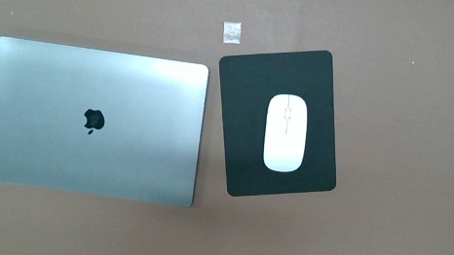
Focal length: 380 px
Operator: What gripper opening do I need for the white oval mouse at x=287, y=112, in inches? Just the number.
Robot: 2.3
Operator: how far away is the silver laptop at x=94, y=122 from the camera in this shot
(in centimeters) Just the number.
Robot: 54.3
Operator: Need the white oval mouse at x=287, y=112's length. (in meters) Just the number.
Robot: 0.115
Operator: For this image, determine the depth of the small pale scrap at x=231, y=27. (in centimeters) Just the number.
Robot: 53.9
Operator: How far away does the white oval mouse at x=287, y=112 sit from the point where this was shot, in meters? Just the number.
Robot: 0.551
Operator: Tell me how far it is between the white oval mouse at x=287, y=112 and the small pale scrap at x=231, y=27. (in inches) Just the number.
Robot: 5.8
